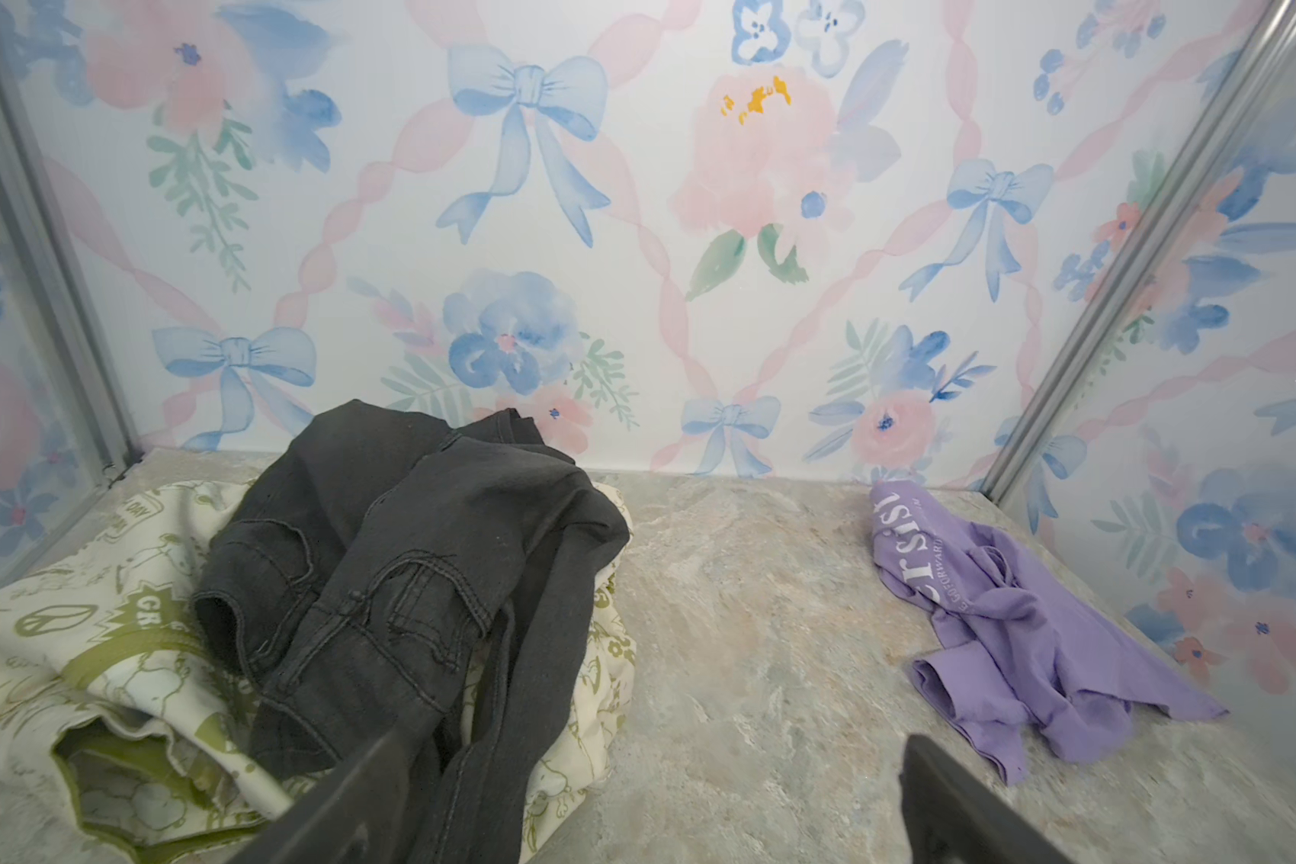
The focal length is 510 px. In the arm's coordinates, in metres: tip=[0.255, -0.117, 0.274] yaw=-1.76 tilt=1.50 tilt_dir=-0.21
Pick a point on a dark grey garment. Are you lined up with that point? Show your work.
Dark grey garment: pixel (357, 586)
Spot straight below the gripper: below the picture
Error right in the picture ≈ -0.142 m
Error up in the picture ≈ 0.172 m
Picture right, in the arm's axes = (cos(yaw), sin(yaw)) = (cos(-1.76), sin(-1.76)) = (-0.188, -0.982)
Picture up, in the arm's axes = (-sin(yaw), cos(yaw)) = (0.982, -0.188)
Move = error right × picture right + error up × picture up = -0.142 × (-0.188, -0.982) + 0.172 × (0.982, -0.188) = (0.196, 0.107) m
Goal = tip + move = (0.255, -0.117) + (0.196, 0.107) = (0.451, -0.010) m
Length of the move = √(0.196² + 0.107²) = 0.223 m
Lined up (within 0.02 m)? 0.223 ≥ 0.02, so no
